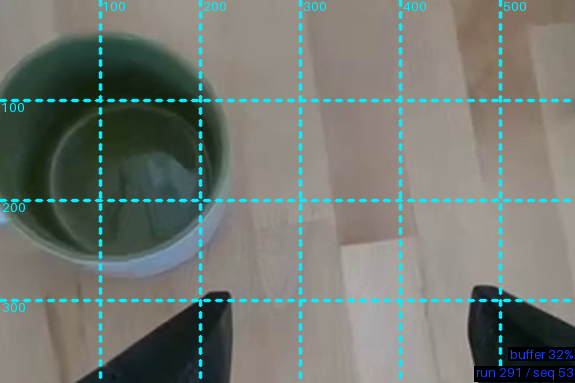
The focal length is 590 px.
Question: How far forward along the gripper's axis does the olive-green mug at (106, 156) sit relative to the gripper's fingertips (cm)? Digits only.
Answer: 20.7

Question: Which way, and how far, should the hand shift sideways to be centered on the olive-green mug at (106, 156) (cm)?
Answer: 11.2 to the left

